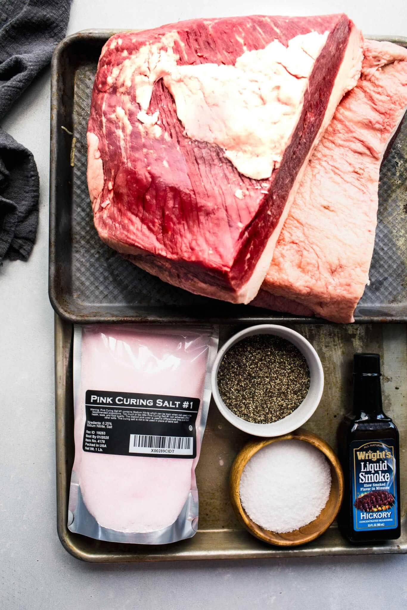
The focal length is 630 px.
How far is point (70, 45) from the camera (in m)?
0.472
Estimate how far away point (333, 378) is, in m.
0.502
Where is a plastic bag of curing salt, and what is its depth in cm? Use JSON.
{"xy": [139, 430], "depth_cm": 47.4}
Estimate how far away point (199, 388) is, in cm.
48.3
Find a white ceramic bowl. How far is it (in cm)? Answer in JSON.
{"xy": [306, 403], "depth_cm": 47.4}
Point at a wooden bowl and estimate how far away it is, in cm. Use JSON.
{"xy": [310, 527], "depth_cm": 47.8}
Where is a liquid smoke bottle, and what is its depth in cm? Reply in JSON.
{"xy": [370, 460], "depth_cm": 47.3}
